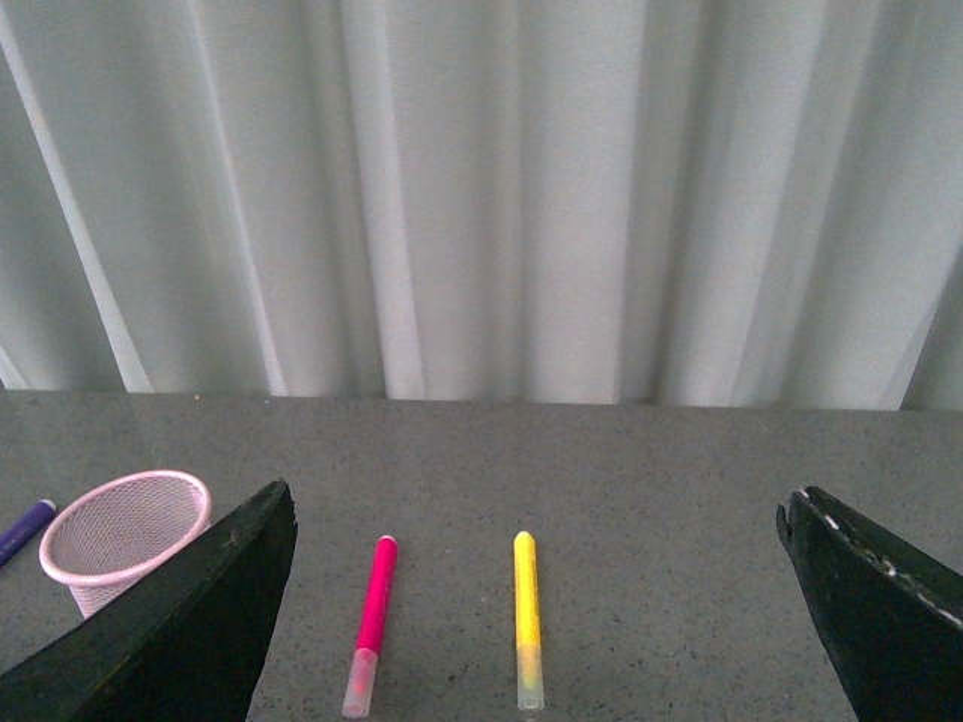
Centering the claw on the pink pen means moving it 0.080 m to the left and 0.270 m down.
To line the gripper up with the cup in its own frame, it must move 0.211 m down.
The lateral move that lines the hand up with the cup is 0.238 m to the left.
Along the gripper's pointing direction, the cup lies ahead of the fingertips by 0.198 m.
